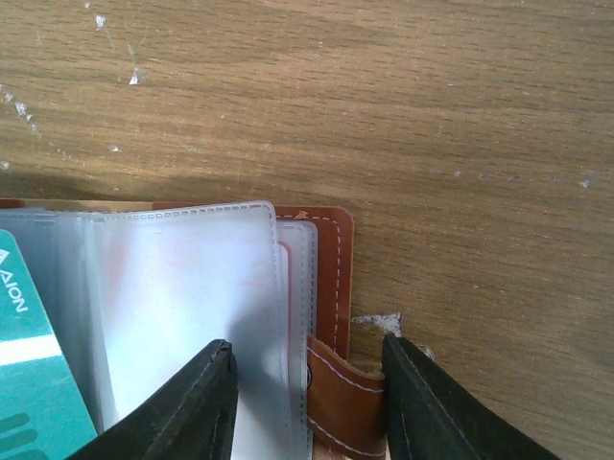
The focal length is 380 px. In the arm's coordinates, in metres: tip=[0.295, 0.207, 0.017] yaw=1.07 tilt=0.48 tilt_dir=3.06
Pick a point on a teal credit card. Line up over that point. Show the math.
Teal credit card: at (45, 422)
Where the gripper would land: (310, 360)
Error right in the image ~ -0.066 m
Error up in the image ~ -0.015 m
Image right, in the arm's axes = (cos(yaw), sin(yaw)) = (cos(1.07), sin(1.07)) = (0.480, 0.877)
Image up, in the arm's axes = (-sin(yaw), cos(yaw)) = (-0.877, 0.480)
Move = error right * image right + error up * image up = -0.066 * (0.480, 0.877) + (-0.015) * (-0.877, 0.480) = (-0.019, -0.065) m
Goal = tip + move = (0.295, 0.207) + (-0.019, -0.065) = (0.276, 0.142) m
Distance to move = sqrt((-0.019)**2 + (-0.065)**2) = 0.068 m
Lined up already (within 0.02 m)? 0.068 >= 0.02, so no
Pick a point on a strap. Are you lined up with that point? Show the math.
Strap: at (343, 395)
Where the gripper would land: (310, 360)
Error right in the image ~ 0.009 m
Error up in the image ~ -0.004 m
Image right, in the arm's axes = (cos(yaw), sin(yaw)) = (cos(1.07), sin(1.07)) = (0.480, 0.877)
Image up, in the arm's axes = (-sin(yaw), cos(yaw)) = (-0.877, 0.480)
Move = error right * image right + error up * image up = 0.009 * (0.480, 0.877) + (-0.004) * (-0.877, 0.480) = (0.008, 0.006) m
Goal = tip + move = (0.295, 0.207) + (0.008, 0.006) = (0.303, 0.213) m
Distance to move = sqrt(0.008**2 + 0.006**2) = 0.010 m
Lined up (within 0.02 m)? 0.010 < 0.02, so yes
